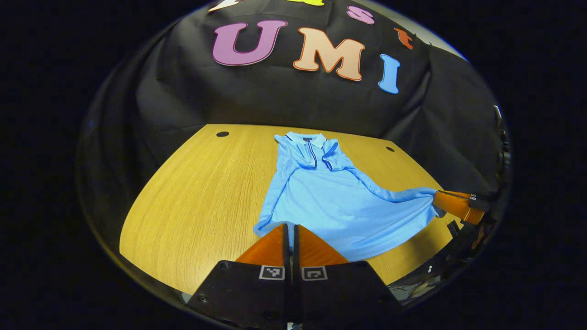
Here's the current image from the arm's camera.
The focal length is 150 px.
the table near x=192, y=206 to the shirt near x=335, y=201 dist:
312 mm
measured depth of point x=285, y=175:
355 mm
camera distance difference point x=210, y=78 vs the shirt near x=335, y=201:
128 mm
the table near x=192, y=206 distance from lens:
242 mm
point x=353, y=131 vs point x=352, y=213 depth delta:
435 mm
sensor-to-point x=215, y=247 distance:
185 mm
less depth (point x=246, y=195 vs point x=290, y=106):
point x=246, y=195
